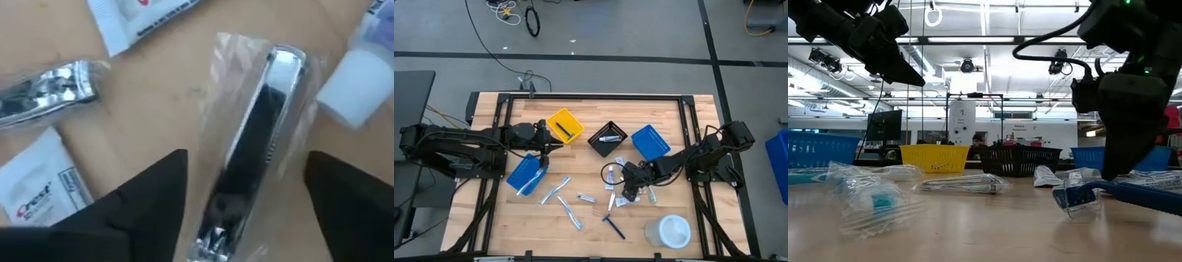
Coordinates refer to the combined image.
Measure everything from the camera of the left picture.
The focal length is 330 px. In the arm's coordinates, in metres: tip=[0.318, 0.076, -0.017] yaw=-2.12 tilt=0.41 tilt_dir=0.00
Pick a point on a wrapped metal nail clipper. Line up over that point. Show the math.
Wrapped metal nail clipper: at (252, 140)
Going straight down, the gripper lands at: (257, 161)
Gap right in the picture ≈ -0.001 m
Gap up in the picture ≈ 0.007 m
Picture right, in the arm's axes = (cos(yaw), sin(yaw)) = (cos(-2.12), sin(-2.12)) = (-0.522, -0.853)
Picture up, in the arm's axes = (-sin(yaw), cos(yaw)) = (0.853, -0.522)
Move = gap right * picture right + gap up * picture up = -0.001 * (-0.522, -0.853) + 0.007 * (0.853, -0.522) = (0.006, -0.003) m
Target = tip + move = (0.318, 0.076) + (0.006, -0.003) = (0.324, 0.073) m
Length of the move = sqrt(0.006^2 + (-0.003)^2) = 0.007 m
Lined up before moving (within 0.02 m)? 0.007 < 0.02, so yes
